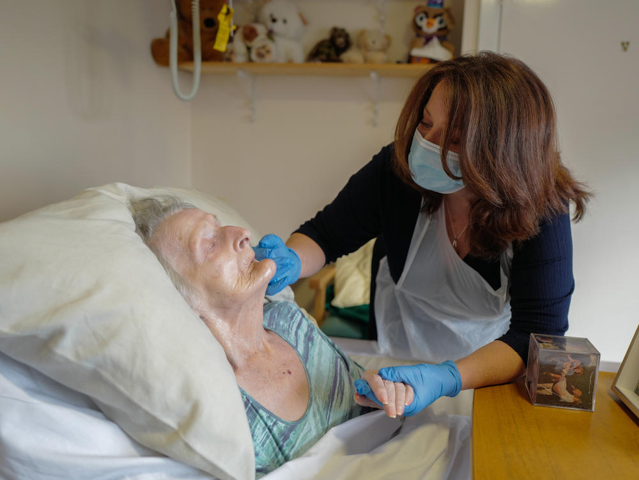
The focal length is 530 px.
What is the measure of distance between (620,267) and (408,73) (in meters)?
1.39

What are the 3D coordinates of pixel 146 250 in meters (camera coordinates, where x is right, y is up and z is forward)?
(-0.30, -0.02, 0.92)

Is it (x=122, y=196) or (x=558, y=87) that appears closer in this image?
(x=122, y=196)

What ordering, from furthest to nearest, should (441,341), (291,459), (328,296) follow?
(328,296) → (441,341) → (291,459)

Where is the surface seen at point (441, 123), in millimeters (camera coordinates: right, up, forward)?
(285, 273, 1230)

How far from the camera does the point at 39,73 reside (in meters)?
1.82

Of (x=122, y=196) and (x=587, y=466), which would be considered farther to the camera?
(x=122, y=196)

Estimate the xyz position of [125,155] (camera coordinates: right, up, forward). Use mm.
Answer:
(-890, 388, 2412)

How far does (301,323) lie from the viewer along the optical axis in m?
1.33

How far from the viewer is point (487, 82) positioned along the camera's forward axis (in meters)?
1.16

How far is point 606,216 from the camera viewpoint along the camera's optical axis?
2324 mm

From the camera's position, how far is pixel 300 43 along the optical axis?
289 centimetres

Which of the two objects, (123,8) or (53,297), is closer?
(53,297)

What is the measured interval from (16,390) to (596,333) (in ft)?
7.87

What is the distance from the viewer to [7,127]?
1678 millimetres

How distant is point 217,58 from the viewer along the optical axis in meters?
2.84

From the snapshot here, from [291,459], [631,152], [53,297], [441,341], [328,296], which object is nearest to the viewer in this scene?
[53,297]

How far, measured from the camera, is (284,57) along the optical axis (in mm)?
2848

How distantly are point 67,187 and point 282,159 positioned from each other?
1.35 metres

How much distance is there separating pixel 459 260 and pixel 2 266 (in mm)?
1081

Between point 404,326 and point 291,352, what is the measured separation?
1.97 feet

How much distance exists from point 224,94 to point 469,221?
2.15m

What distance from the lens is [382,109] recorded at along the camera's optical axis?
2932 millimetres
